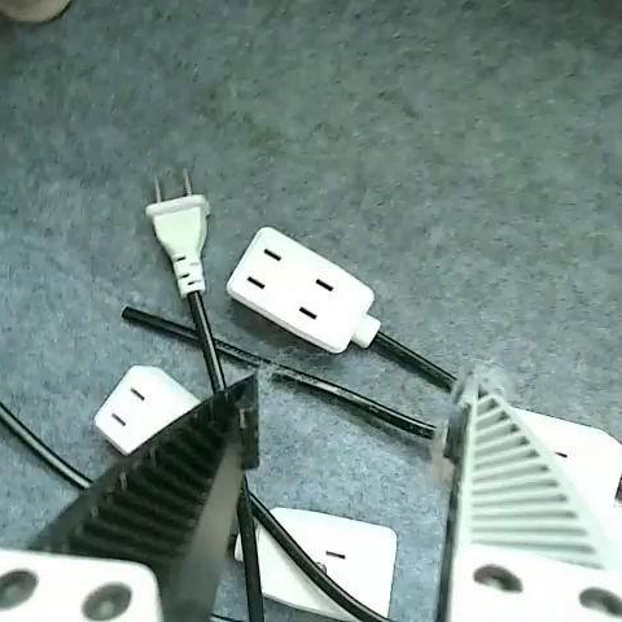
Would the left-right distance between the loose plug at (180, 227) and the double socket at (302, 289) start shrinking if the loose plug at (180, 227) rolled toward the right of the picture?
yes

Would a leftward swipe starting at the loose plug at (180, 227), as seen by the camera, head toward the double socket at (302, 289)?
no

